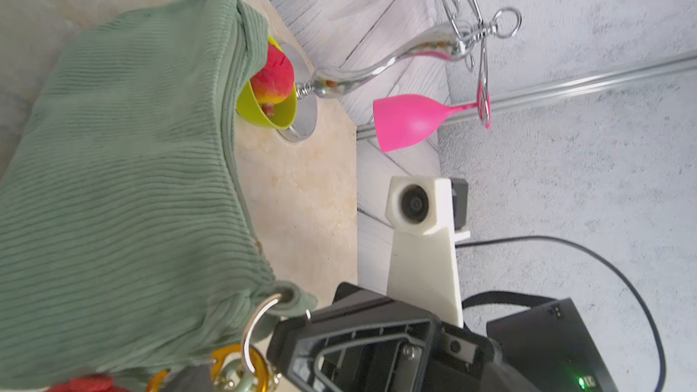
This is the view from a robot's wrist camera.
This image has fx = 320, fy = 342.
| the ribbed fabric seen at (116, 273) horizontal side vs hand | Left |
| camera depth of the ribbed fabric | 147mm |
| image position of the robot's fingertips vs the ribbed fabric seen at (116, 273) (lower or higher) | Lower |
